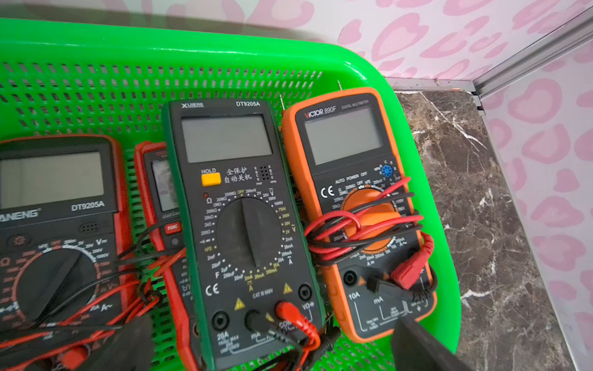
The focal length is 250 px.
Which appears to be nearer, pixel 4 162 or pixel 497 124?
pixel 4 162

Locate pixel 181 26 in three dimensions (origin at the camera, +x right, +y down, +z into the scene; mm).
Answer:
(-114, -146, 239)

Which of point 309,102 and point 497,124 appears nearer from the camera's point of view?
point 309,102

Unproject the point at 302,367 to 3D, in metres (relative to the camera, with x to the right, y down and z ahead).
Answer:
(0.003, 0.113, 0.170)

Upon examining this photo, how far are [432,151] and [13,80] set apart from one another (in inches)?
18.39

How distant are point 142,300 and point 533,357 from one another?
0.514m

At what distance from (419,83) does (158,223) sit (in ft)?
1.511

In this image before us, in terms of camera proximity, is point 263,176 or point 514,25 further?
point 514,25

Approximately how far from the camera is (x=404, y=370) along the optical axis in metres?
0.094

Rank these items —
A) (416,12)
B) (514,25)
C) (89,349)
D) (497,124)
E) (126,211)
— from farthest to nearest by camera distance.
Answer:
1. (497,124)
2. (514,25)
3. (416,12)
4. (126,211)
5. (89,349)

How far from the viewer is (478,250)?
39.7cm

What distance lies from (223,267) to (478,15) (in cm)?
42.3

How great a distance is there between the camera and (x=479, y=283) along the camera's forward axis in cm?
38.1

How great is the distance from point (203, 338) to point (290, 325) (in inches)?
2.00

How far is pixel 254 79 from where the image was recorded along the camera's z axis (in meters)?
0.214

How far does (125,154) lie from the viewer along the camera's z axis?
0.223 metres

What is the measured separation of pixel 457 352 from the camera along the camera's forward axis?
0.334m

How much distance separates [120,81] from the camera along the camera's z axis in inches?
6.85

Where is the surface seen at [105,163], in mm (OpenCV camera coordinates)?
(-153, -17, 188)

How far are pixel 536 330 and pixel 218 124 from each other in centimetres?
52.3

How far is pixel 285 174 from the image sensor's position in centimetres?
19.0

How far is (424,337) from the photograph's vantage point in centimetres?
8.6

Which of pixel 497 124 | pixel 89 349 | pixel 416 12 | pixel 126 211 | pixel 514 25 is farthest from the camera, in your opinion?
pixel 497 124
